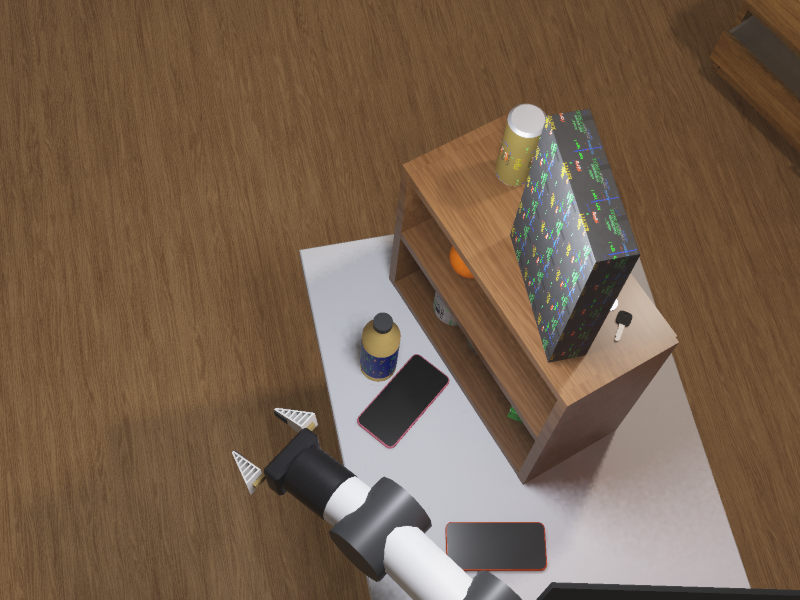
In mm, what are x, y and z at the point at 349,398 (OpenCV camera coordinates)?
(-82, 159, 1894)

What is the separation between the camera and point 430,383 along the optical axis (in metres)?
1.905

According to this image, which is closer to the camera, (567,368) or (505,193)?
(567,368)

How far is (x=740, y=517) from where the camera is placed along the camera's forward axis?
8.568 ft

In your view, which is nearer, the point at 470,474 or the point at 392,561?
the point at 392,561

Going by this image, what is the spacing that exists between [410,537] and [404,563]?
0.035m

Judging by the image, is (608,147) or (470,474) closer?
(470,474)

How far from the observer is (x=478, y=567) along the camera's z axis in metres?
1.784

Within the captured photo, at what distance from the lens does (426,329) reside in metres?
1.934

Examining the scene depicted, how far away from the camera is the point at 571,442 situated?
1765 millimetres

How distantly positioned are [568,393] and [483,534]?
0.382 metres

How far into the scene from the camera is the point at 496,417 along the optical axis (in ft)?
6.160

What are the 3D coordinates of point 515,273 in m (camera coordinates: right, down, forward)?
(0.157, -0.036, 1.591)

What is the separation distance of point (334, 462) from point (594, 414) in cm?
37.9

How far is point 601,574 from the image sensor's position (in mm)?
1799

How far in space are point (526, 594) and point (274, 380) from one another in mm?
1054

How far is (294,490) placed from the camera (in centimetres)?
158.6
